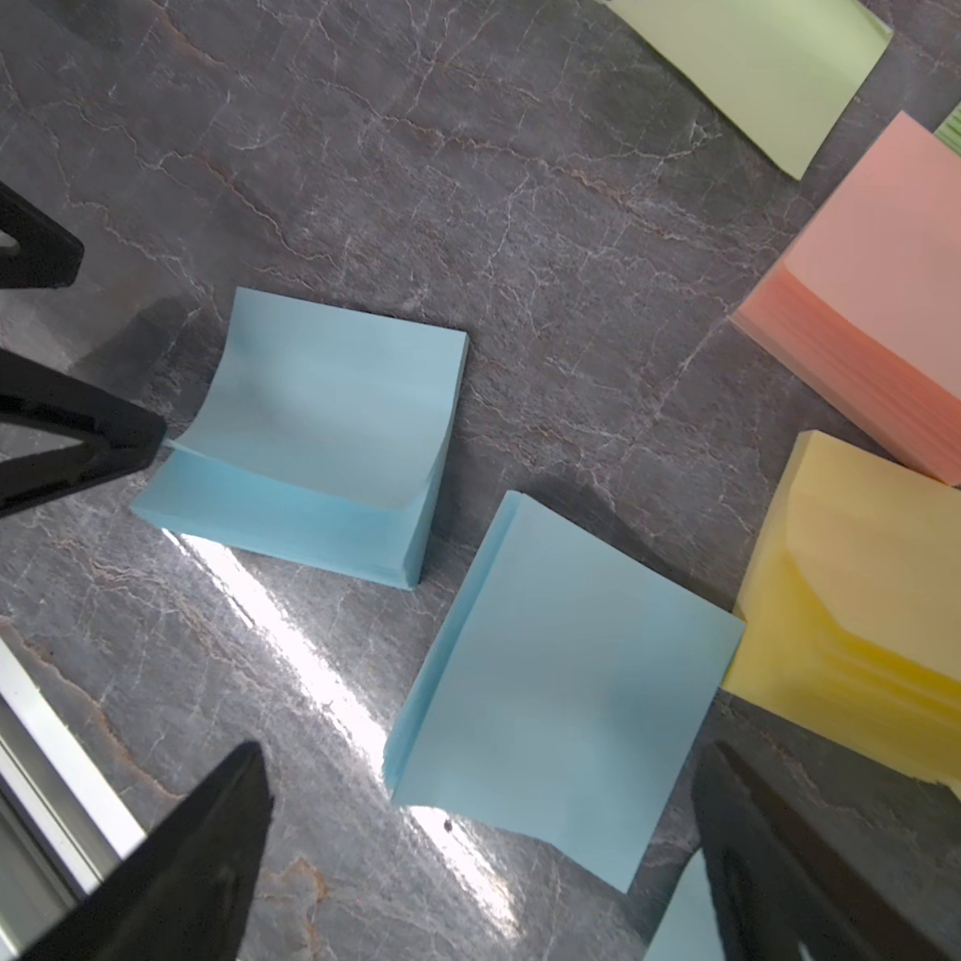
Imagine wiping the image blank with a sideways stroke beginning at the right border. Does the pink page at (x=920, y=251) vanish ahead of the centre point?
yes
If the blue page at (x=584, y=669) were nudged slightly rightward in the image, would it get farther sideways from the green page at (x=776, y=58)?
no
If x runs from the photo's left edge rightward, is the blue page at (x=584, y=669)'s x minus the pink page at (x=920, y=251)'s x negative?
yes
Left or right: which direction should I push the green page at (x=776, y=58) to widen its gap from the photo's centre line?
right
